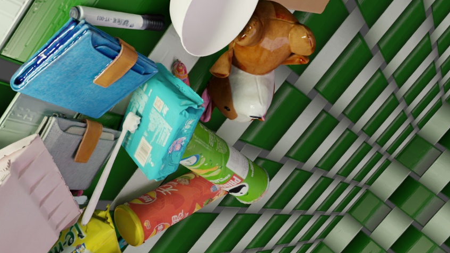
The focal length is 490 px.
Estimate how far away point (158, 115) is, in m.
0.60
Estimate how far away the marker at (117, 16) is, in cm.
51.8
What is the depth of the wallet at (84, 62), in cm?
51.4
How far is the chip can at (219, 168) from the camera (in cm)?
77.1
